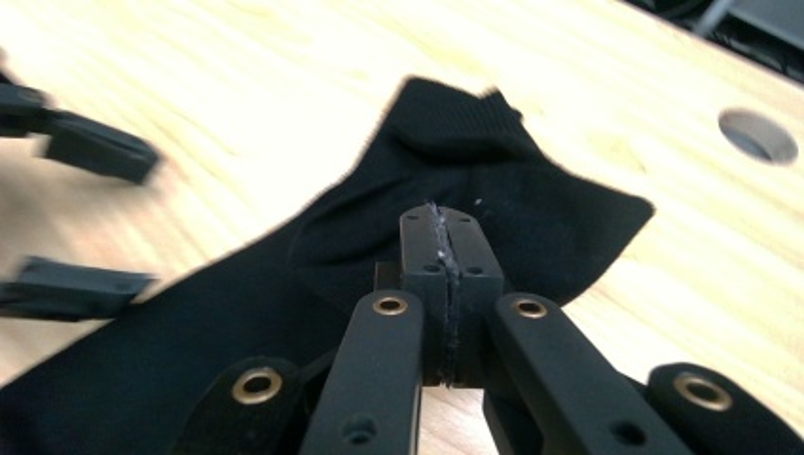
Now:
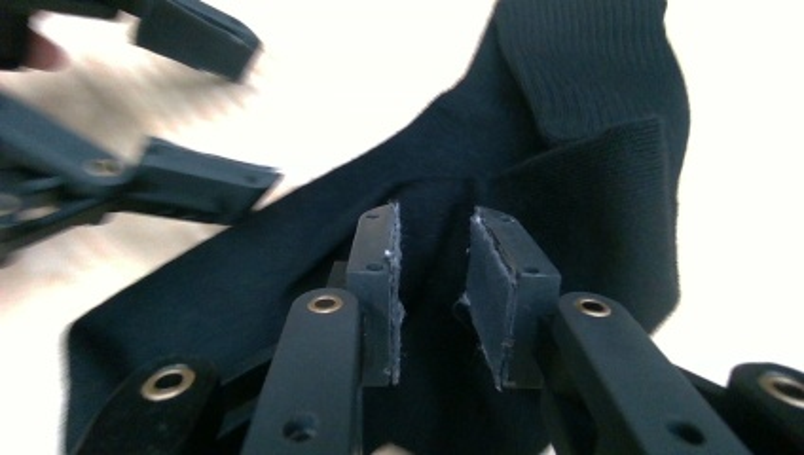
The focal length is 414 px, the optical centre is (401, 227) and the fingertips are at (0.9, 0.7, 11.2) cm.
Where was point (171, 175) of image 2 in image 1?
[45, 288]
